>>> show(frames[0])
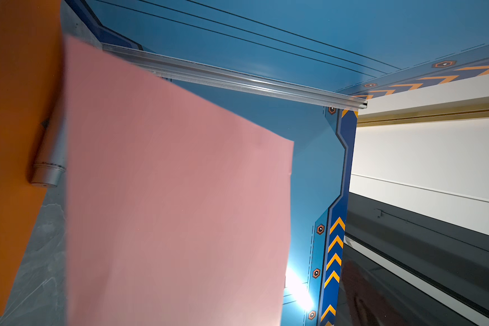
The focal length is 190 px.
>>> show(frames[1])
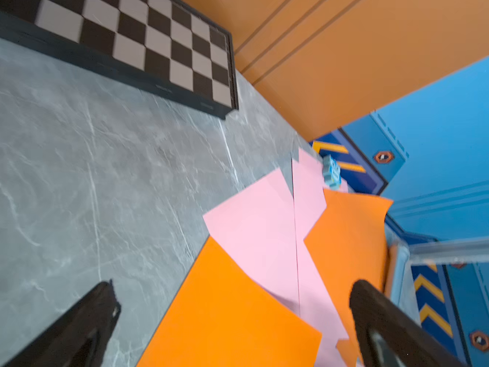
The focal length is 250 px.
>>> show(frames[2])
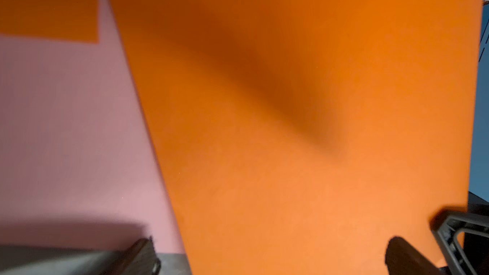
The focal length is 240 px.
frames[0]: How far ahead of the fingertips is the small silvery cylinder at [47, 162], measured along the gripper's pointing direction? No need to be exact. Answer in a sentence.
The gripper's remaining advance to be level with the small silvery cylinder at [47, 162] is 16 cm.
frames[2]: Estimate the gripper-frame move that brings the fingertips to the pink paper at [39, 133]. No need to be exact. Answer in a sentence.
The gripper-frame move from the fingertips to the pink paper at [39, 133] is 6 cm left, 6 cm up and 1 cm back.
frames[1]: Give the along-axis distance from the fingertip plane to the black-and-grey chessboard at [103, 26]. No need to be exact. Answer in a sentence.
The remaining forward travel before the fingers are even with the black-and-grey chessboard at [103, 26] is 26 cm.
